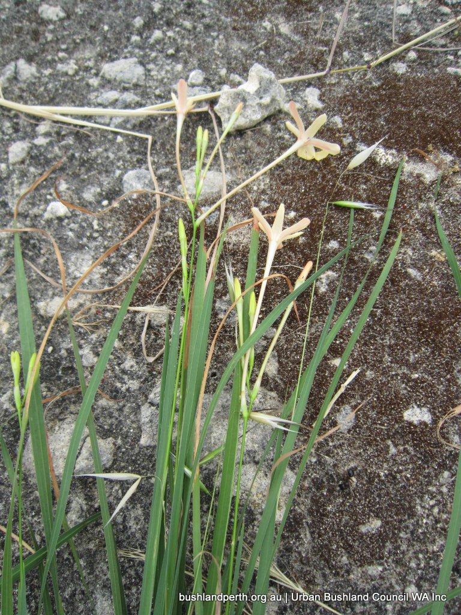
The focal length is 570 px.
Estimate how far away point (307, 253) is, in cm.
24.5
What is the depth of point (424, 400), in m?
0.225
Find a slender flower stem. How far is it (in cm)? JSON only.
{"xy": [314, 289], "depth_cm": 23.4}
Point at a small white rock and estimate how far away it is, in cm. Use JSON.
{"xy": [207, 184], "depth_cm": 25.8}
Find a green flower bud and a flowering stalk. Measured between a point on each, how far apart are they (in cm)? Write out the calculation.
Green flower bud: pixel (183, 253), depth ≈ 20.8 cm
Flowering stalk: pixel (272, 250), depth ≈ 21.3 cm
Gap across the image ≈ 3.3 cm
Depth gap = 21.3 − 20.8 = 0.5 cm
Distance = √(gap across the image² + depth gap²) = √(3.3² + 0.5²) = 3.3 cm
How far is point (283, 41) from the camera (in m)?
0.288
